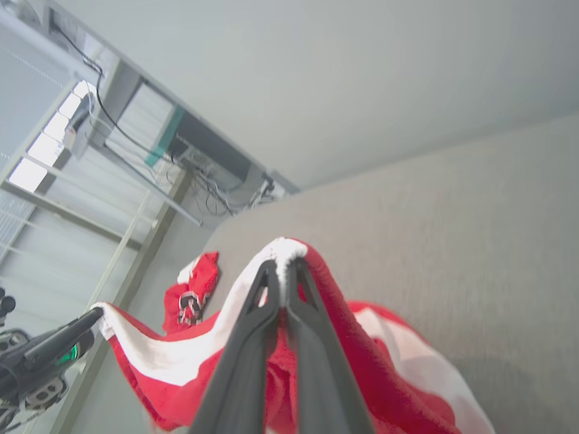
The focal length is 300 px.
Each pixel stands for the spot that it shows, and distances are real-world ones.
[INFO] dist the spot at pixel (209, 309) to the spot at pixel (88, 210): 1535 millimeters
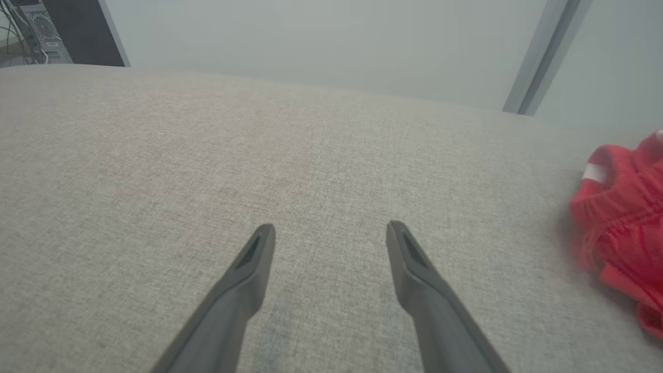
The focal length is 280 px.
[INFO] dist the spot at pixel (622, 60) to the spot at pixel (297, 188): 663 millimeters
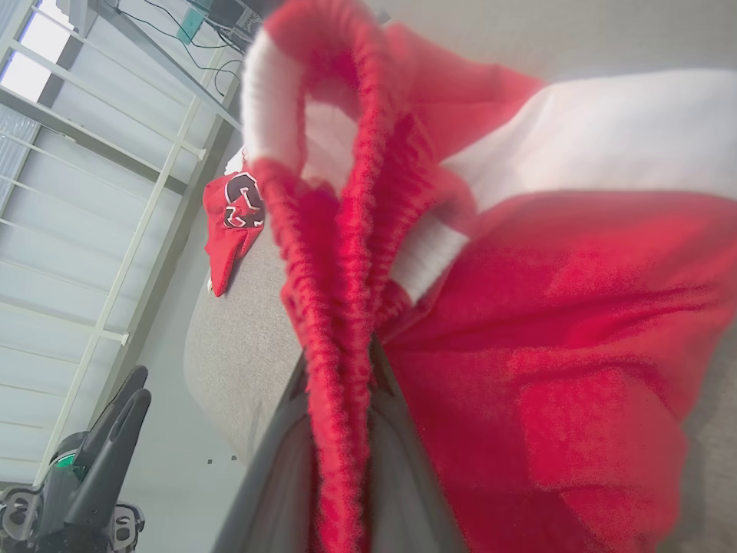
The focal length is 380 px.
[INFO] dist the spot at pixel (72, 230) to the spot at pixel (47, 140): 349 millimeters
